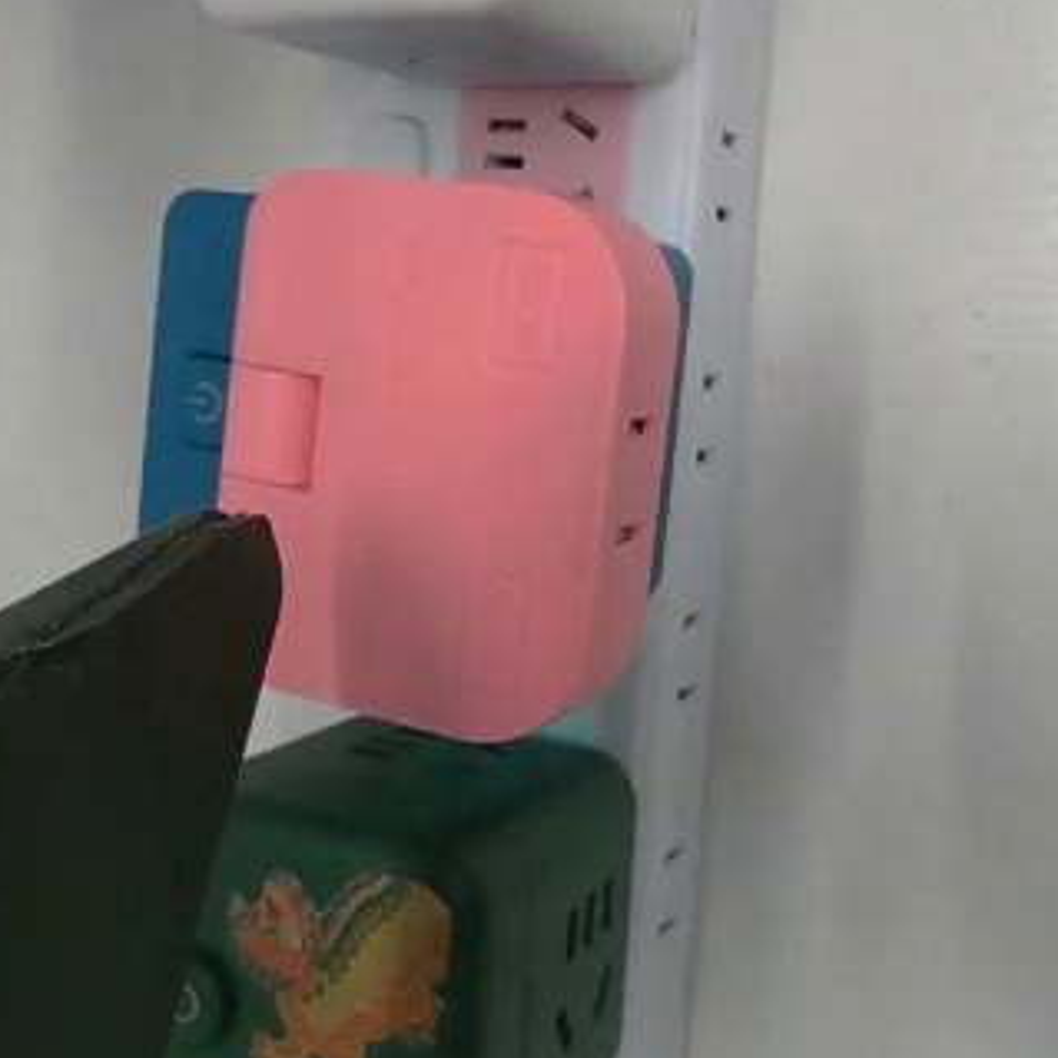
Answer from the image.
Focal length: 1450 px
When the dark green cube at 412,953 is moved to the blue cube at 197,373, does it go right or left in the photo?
left
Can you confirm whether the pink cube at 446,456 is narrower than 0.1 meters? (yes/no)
Yes
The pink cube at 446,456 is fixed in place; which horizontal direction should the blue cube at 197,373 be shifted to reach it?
right
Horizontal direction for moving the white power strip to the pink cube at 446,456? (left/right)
left
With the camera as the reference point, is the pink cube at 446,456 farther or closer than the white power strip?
closer
